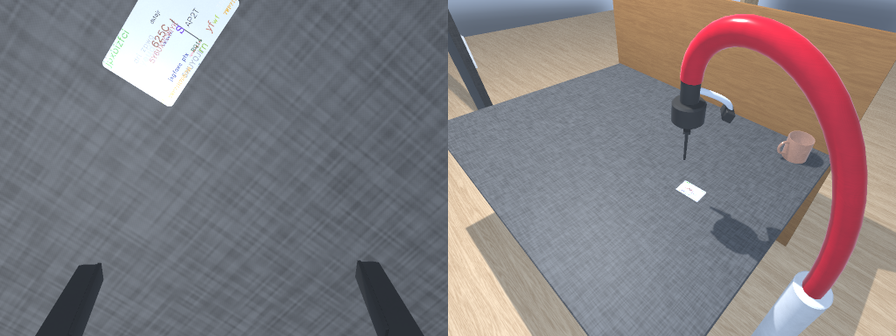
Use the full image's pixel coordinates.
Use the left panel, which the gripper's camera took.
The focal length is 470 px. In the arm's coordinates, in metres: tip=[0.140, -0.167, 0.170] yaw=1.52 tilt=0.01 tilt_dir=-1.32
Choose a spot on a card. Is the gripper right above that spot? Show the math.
Card: pixel (170, 30)
Where the gripper would land: (232, 81)
Gap right in the picture ≈ -0.040 m
Gap up in the picture ≈ 0.034 m
Picture right, in the arm's axes = (cos(yaw), sin(yaw)) = (cos(1.52), sin(1.52)) = (0.051, 0.999)
Picture up, in the arm's axes = (-sin(yaw), cos(yaw)) = (-0.999, 0.051)
Move = gap right × picture right + gap up × picture up = -0.040 × (0.051, 0.999) + 0.034 × (-0.999, 0.051) = (-0.036, -0.038) m
Target = tip + move = (0.140, -0.167) + (-0.036, -0.038) = (0.104, -0.205) m
Distance to move = √((-0.036)² + (-0.038)²) = 0.052 m
Lined up (within 0.02 m)? 0.052 ≥ 0.02, so no
